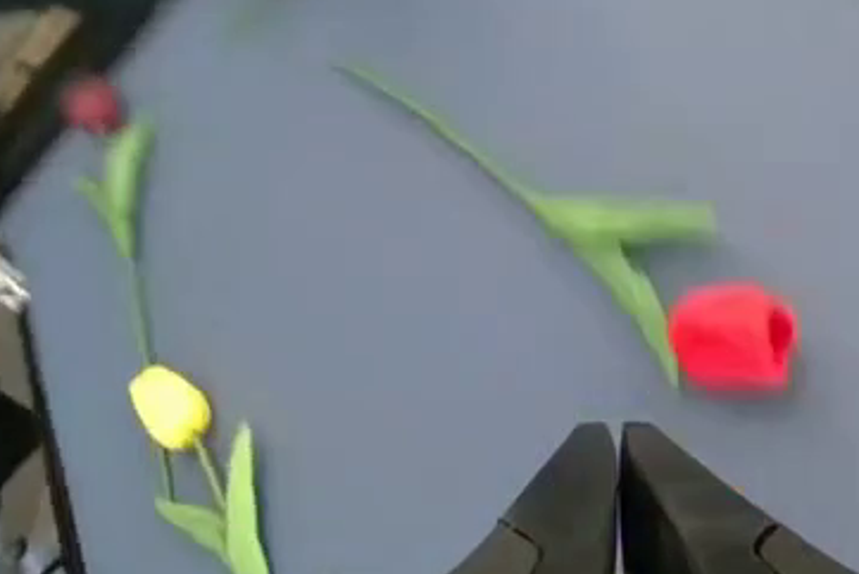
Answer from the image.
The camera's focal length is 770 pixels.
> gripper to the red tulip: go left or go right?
right
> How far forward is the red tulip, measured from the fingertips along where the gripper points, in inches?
5.7 inches
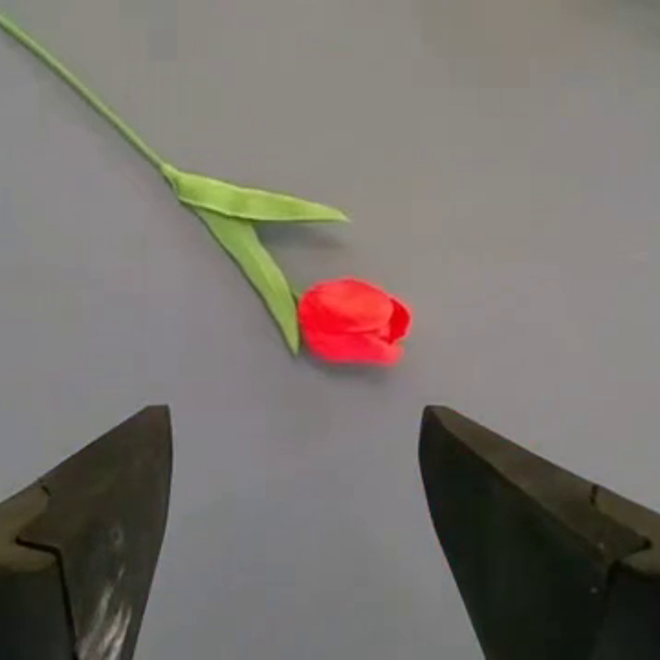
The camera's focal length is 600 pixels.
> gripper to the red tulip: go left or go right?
right
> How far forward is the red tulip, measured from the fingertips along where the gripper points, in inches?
5.2 inches
